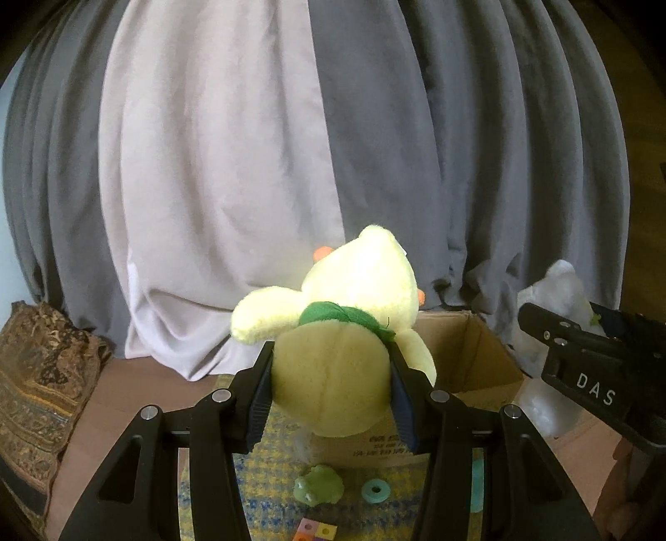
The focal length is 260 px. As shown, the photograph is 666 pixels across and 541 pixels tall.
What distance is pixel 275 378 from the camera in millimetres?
97

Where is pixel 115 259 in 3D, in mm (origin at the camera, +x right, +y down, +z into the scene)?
(-446, -47, 393)

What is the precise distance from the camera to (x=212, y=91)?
28.3 cm

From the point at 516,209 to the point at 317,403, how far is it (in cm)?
42.4

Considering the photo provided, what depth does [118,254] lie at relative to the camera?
1.279ft

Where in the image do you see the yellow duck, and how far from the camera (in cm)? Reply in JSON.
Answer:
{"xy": [333, 366], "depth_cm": 9.4}

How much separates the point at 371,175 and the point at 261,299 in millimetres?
326

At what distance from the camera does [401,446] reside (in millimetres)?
233

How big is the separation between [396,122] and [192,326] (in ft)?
1.577

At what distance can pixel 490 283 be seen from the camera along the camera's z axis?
15.32 inches

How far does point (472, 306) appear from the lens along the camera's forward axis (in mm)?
488

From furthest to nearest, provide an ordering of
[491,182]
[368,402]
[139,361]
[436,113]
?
[139,361]
[491,182]
[436,113]
[368,402]

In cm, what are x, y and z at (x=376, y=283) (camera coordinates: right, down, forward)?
(2.3, 0.1, 12.5)

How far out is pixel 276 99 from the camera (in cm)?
29.8

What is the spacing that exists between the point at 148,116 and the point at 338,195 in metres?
0.349

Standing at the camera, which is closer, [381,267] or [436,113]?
[381,267]

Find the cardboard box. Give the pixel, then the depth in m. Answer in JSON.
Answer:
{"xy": [475, 354], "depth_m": 0.310}

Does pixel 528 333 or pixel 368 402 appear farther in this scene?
pixel 528 333

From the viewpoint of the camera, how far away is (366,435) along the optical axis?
0.727ft
